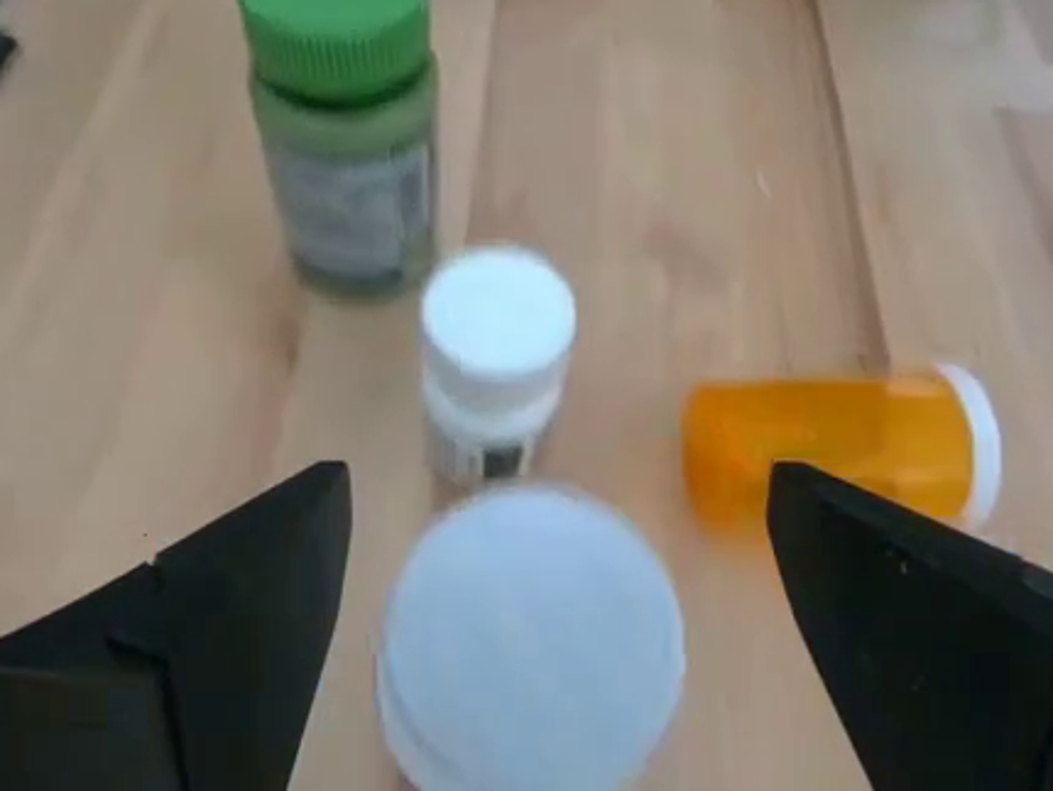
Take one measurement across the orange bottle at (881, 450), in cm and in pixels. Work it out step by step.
Actual span ≈ 7.5 cm
Edge pixels: (682, 462), (999, 444)
Span in the image = √((999 − 682)² + (462 − 444)²) = 318 px
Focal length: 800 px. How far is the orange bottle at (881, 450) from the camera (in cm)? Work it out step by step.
Distance = focal length × actual span ÷ span in the image = 800 × 7.5 ÷ 318 = 18.9 cm
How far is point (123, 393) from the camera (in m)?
0.228
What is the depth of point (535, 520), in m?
0.119
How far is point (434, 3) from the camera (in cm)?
32.9
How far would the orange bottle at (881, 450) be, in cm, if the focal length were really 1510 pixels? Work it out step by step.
Distance = focal length × actual span ÷ span in the image = 1510 × 7.5 ÷ 318 = 35.6 cm
